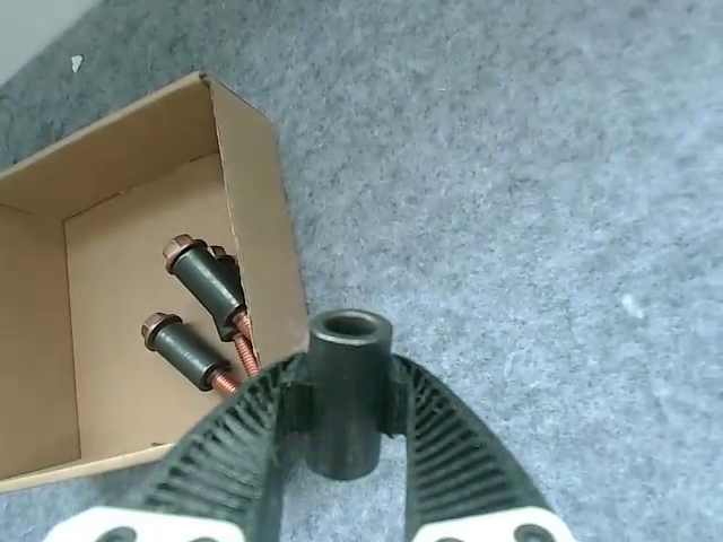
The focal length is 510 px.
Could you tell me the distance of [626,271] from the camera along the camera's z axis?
18.6cm

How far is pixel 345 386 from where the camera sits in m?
0.109

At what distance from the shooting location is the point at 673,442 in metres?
0.173

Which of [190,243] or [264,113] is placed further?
[264,113]

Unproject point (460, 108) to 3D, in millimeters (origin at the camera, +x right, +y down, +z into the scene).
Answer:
(37, -71, 221)

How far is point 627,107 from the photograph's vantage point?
7.67 inches

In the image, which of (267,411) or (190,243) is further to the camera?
(190,243)

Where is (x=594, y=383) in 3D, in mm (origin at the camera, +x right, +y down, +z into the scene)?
(80, 40, 185)

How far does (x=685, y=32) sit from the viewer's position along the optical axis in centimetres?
19.1

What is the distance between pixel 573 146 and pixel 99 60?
28.9cm

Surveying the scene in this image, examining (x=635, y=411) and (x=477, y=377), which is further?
(x=477, y=377)

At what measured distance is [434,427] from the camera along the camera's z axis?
0.325 feet

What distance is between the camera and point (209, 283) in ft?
0.718

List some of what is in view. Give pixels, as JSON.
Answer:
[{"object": "black sleeve", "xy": [348, 339]}]

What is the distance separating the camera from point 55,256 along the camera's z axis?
0.294 meters

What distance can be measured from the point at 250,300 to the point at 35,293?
0.524 feet

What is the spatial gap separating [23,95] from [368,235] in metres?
0.284
